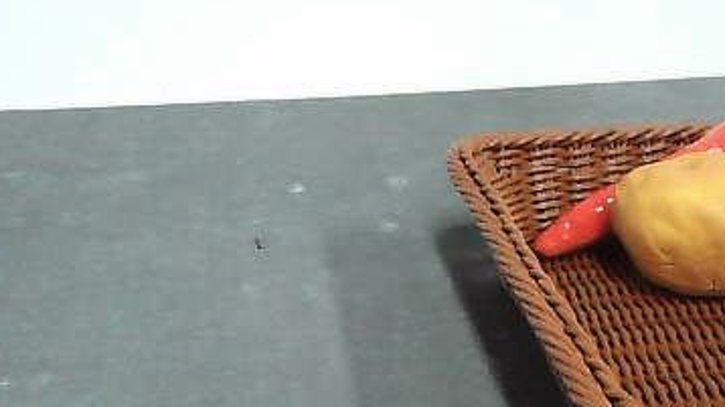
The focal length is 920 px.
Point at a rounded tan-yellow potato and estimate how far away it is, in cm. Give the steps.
Pixel: (705, 221)
Edges: (718, 152), (718, 294)
Size in pixels = 294 - 152 = 142 px
Actual size ≈ 6.4 cm
Depth = focal length × actual size / size in pixels = 920 × 6.4 / 142 = 41.5 cm
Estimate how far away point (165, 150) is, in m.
0.631
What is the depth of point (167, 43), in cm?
69.8
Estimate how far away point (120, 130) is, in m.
0.669
